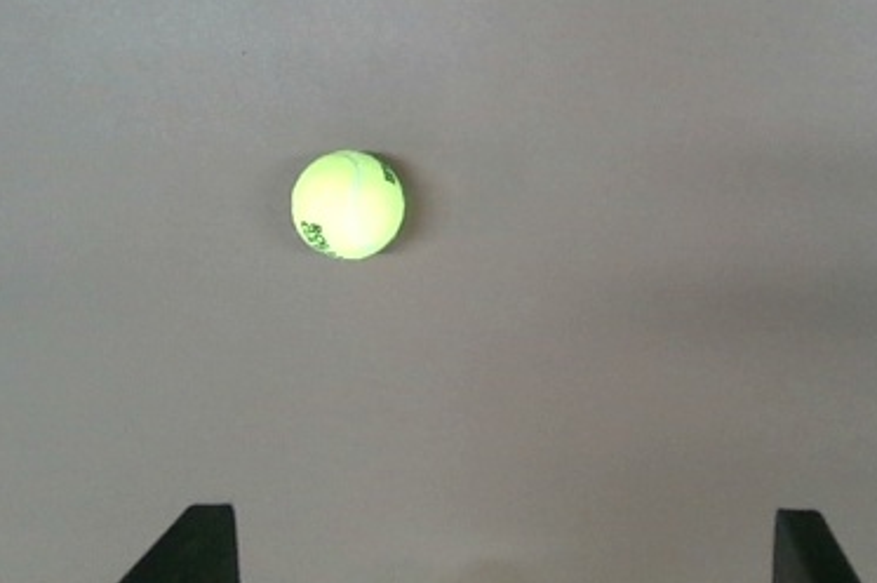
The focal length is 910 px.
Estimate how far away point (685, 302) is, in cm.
61.6
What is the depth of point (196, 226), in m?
0.60
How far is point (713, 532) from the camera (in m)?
0.64
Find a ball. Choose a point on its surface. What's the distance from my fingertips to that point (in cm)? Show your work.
Where the fingertips would meet: at (505, 561), depth ~ 16.4 cm
Ball: at (349, 193), depth ~ 54.8 cm
Ahead = object depth - fingertip depth = 54.8 - 16.4 = 38.4 cm
Right of the fingertips ~ -11.8 cm
Down from the fingertips ~ -7.6 cm
Total distance = sqrt(ahead**2 + right**2 + down**2) = sqrt(38.4**2 + (-11.8)**2 + (-7.6)**2) = 40.9 cm
